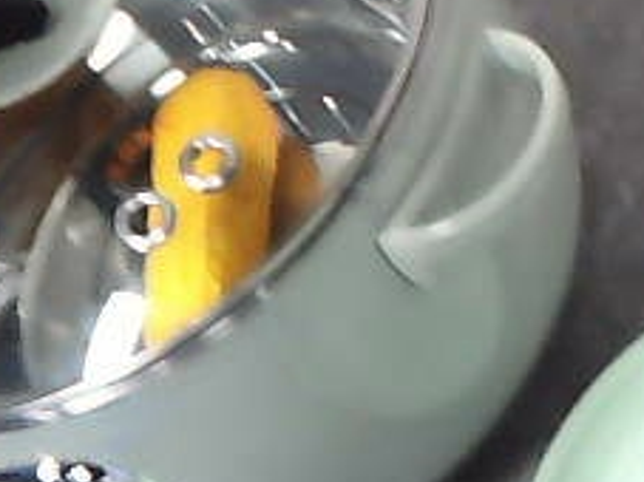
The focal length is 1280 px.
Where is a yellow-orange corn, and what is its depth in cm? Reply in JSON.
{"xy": [208, 194], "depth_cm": 42.4}
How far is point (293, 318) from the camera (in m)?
0.340
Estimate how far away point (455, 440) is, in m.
0.408
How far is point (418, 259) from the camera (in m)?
0.346
